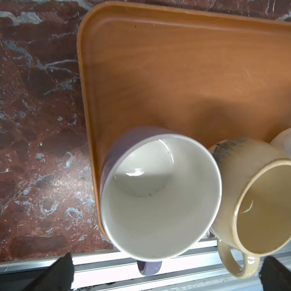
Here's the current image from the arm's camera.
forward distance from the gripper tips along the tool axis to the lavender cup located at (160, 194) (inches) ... 5
